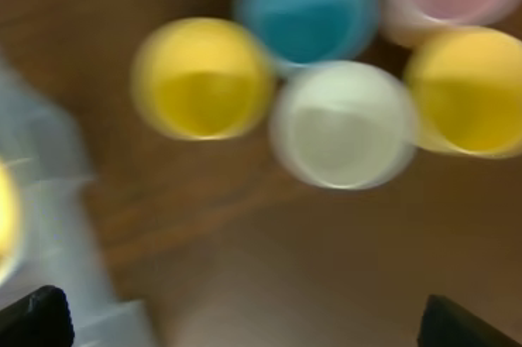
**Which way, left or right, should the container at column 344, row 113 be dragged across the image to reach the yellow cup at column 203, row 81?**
Left

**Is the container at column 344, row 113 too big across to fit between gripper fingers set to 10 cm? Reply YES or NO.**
NO

